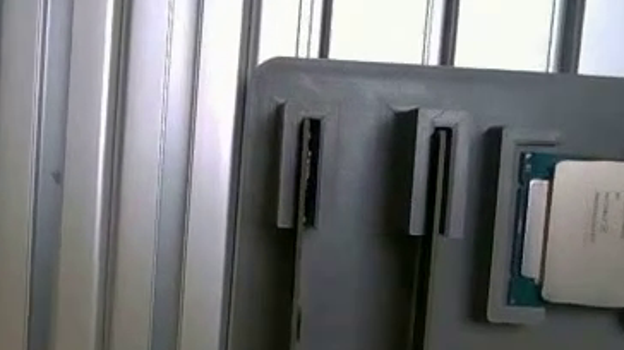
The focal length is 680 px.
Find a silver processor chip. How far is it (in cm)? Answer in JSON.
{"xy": [612, 222], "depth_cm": 19.3}
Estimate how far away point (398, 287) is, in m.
0.208
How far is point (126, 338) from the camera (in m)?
0.218
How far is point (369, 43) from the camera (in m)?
0.211
